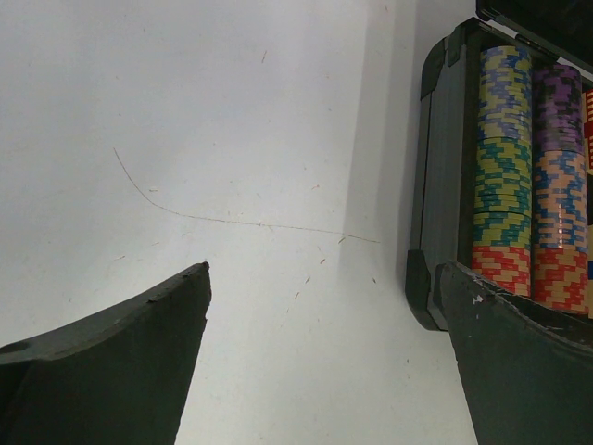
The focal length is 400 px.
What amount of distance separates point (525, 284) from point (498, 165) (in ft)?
0.235

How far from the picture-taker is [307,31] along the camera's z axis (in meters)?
0.270

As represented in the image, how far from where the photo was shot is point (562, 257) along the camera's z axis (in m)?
0.233

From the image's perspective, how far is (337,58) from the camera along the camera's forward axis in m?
0.275

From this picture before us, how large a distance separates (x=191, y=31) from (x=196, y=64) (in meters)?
0.021

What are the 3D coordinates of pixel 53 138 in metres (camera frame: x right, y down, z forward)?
(-0.121, -0.042, 0.208)

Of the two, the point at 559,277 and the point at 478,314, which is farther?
the point at 559,277

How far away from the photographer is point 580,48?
0.270 meters

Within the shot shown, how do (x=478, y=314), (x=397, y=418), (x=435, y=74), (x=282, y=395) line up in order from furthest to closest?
(x=435, y=74)
(x=397, y=418)
(x=282, y=395)
(x=478, y=314)

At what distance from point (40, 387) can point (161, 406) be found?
0.164ft

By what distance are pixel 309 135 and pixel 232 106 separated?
52 millimetres

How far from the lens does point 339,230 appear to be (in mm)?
255

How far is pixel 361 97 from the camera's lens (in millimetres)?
277

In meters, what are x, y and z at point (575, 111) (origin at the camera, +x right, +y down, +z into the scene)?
(0.192, -0.076, 0.258)

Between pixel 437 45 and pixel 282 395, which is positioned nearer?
pixel 282 395

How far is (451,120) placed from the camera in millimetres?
249

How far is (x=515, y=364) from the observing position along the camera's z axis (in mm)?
86

